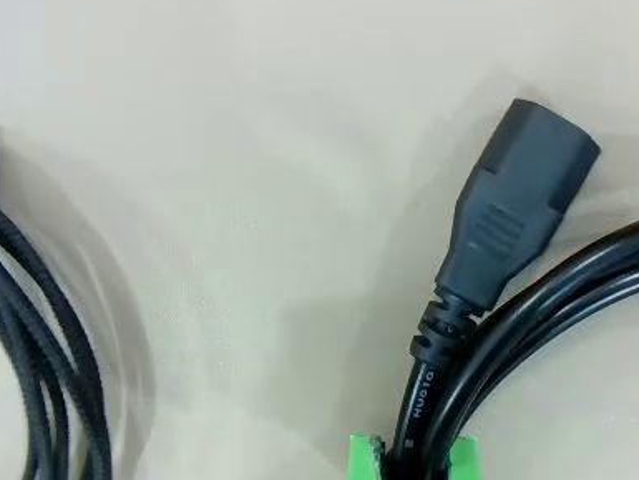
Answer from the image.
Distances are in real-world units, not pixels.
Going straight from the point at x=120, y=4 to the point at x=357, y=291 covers 3.7 inches.
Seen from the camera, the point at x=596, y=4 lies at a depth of 5.0 inches.
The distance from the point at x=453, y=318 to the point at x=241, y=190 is 2.3 inches.
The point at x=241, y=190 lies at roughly 5.7 inches from the camera.
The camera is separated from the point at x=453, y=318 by 4.8 inches.
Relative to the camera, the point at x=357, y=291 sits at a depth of 5.8 inches.
